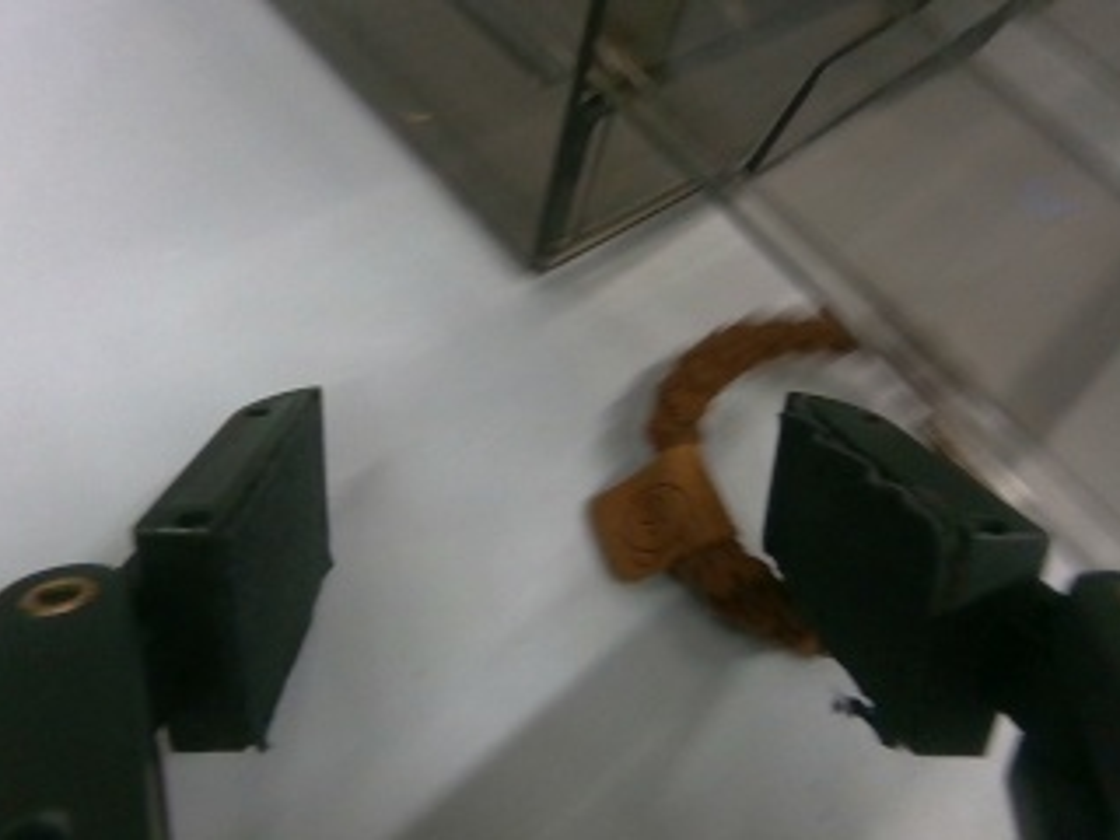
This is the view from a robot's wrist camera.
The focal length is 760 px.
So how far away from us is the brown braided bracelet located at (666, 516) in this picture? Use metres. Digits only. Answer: 0.106
